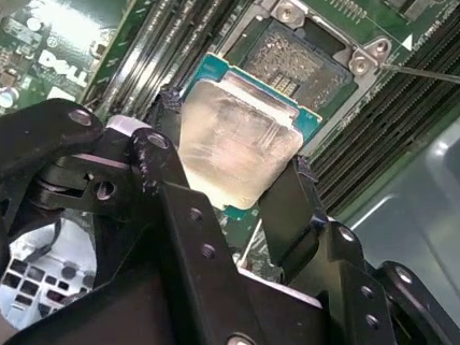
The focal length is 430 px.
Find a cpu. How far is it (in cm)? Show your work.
Pixel: (238, 145)
Opposite edges: (181, 109), (283, 170)
Size in pixels = √((283 - 181)² + (170 - 109)²) = 119 px
Physical size ≈ 4.2 cm
Depth = focal length · physical size / size in pixels = 430 · 4.2 / 119 = 15.2 cm
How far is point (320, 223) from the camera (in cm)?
12.5
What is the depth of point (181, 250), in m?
0.075
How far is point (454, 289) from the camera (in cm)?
18.8
